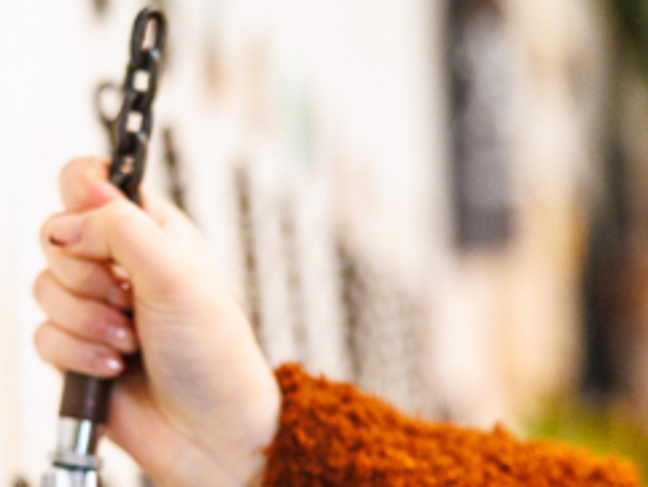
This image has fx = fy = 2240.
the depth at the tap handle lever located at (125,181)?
0.94 meters
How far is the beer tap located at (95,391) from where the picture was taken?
0.93 meters
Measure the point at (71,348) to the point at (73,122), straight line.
0.16 meters
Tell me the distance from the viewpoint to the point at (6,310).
1.01 meters
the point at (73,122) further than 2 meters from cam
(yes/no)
No
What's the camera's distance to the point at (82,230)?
0.94 meters
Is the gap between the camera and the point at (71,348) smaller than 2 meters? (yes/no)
Yes
